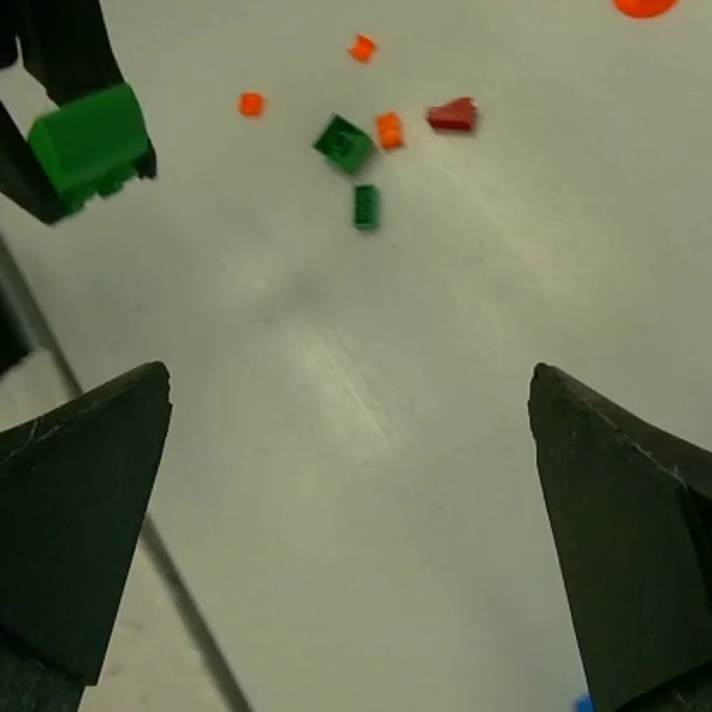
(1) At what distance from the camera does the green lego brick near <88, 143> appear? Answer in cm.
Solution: 21 centimeters
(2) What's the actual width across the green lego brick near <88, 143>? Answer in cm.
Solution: 3 centimeters
